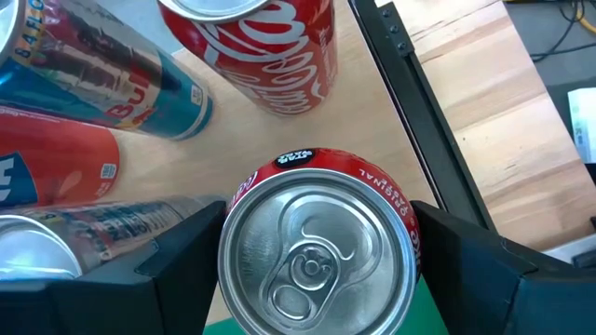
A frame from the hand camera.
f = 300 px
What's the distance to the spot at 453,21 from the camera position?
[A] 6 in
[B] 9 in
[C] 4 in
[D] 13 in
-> [D] 13 in
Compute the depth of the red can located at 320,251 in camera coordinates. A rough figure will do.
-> 3 in
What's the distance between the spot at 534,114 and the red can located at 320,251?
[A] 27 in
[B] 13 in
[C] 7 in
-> [B] 13 in
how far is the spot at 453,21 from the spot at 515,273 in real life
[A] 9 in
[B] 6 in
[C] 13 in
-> [C] 13 in
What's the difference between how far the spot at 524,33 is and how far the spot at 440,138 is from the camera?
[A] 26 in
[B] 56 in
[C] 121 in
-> [A] 26 in
